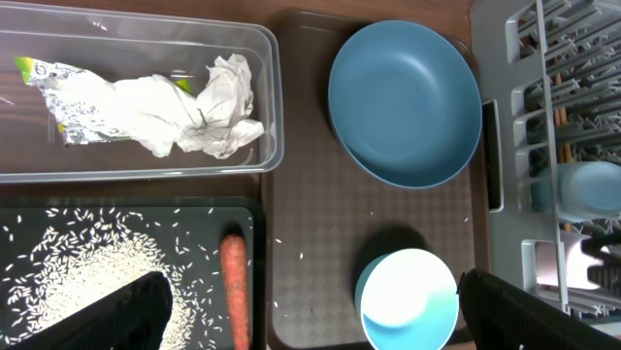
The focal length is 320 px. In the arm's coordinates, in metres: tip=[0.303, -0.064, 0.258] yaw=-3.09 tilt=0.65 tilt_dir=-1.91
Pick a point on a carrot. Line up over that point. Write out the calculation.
Carrot: pixel (234, 261)
Spot straight below the gripper: (245, 239)
Gap right in the picture ≈ -0.011 m
Gap up in the picture ≈ -0.021 m
Picture right, in the arm's axes = (cos(yaw), sin(yaw)) = (cos(-3.09), sin(-3.09)) = (-0.999, -0.052)
Picture up, in the arm's axes = (-sin(yaw), cos(yaw)) = (0.052, -0.999)
Move = gap right × picture right + gap up × picture up = -0.011 × (-0.999, -0.052) + (-0.021) × (0.052, -0.999) = (0.010, 0.022) m
Target = tip + move = (0.303, -0.064) + (0.010, 0.022) = (0.313, -0.042) m
Length of the move = √(0.010² + 0.022²) = 0.024 m
Lined up already (within 0.02 m)? 0.024 ≥ 0.02, so no
